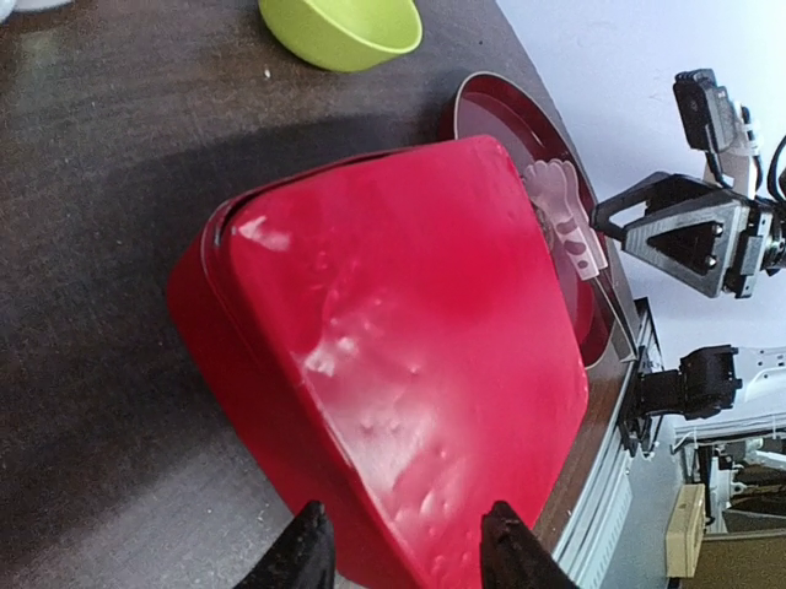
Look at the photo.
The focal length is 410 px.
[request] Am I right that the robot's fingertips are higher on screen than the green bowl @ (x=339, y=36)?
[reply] no
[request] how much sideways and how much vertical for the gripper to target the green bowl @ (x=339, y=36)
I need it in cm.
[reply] left by 3.6 cm, up by 14.0 cm
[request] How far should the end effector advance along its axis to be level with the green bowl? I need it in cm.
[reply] about 16.0 cm
